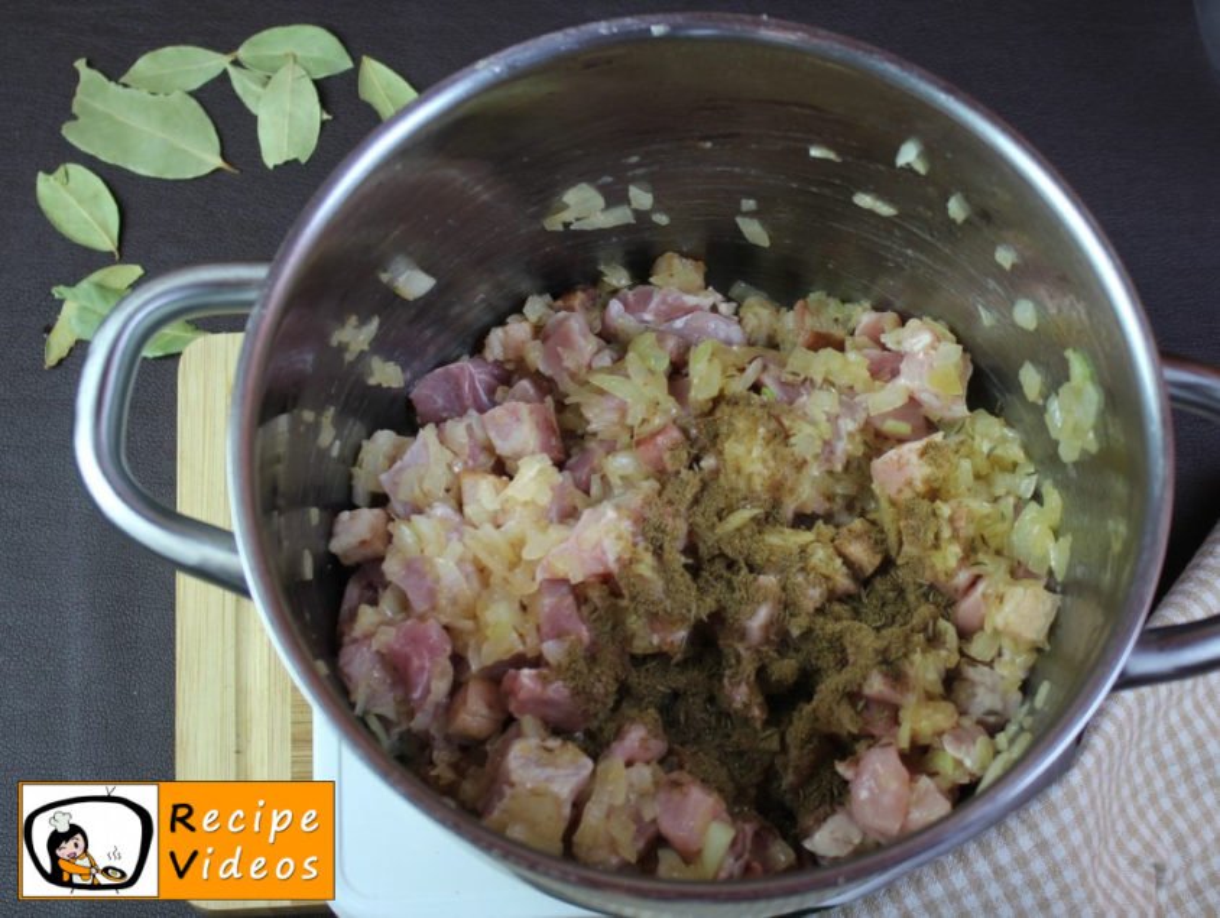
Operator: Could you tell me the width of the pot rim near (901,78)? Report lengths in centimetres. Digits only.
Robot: 23.4
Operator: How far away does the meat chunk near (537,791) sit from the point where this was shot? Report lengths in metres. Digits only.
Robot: 0.464
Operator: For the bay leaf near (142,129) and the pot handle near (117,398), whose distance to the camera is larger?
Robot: bay leaf
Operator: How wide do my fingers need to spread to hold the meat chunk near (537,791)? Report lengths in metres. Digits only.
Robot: 0.023
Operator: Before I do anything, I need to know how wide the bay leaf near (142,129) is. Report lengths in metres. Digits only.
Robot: 0.030
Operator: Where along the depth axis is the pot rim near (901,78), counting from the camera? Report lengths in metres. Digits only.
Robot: 0.447
